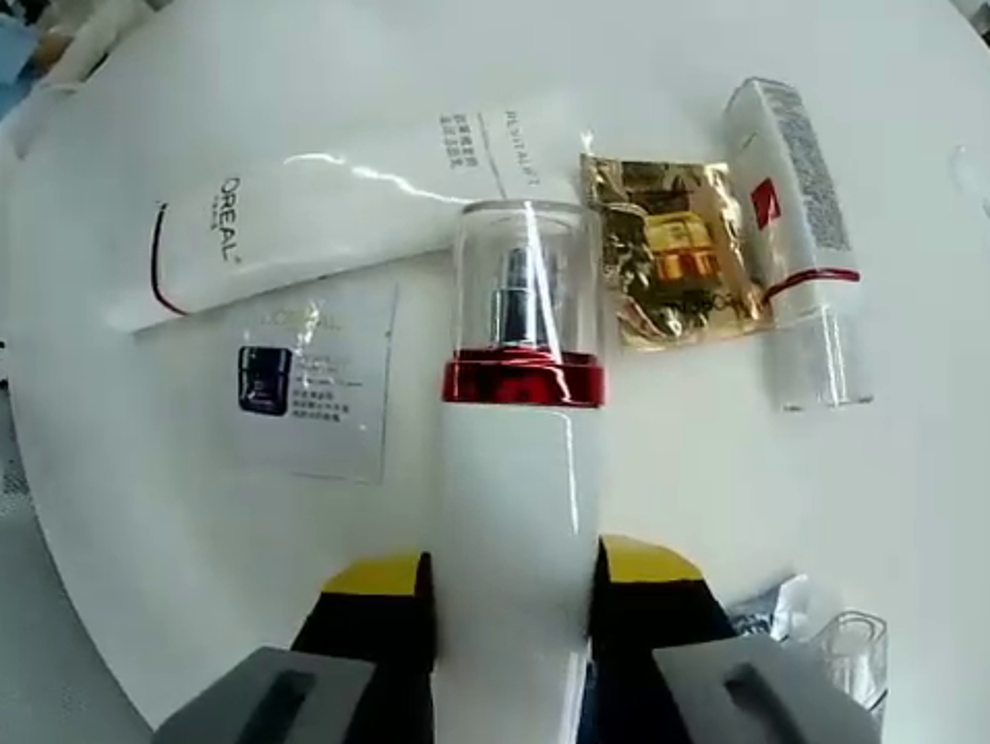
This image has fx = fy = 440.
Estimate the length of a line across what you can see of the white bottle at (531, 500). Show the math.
Physical size ~ 3.4 cm
Opposite edges: (443, 498), (598, 502)
Apparent size = sqrt((598 - 443)**2 + (502 - 498)**2) = 155 px
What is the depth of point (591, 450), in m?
0.094
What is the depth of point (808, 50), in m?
0.159
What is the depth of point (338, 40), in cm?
15.6
